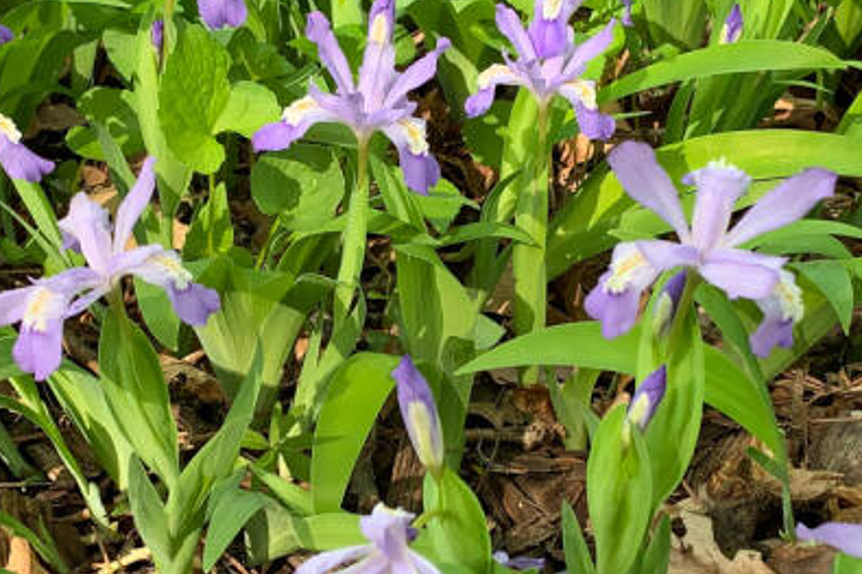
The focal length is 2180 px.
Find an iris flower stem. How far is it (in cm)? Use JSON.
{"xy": [354, 230], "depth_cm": 58.9}
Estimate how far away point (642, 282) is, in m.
0.493
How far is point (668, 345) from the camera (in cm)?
50.2
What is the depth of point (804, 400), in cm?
68.1
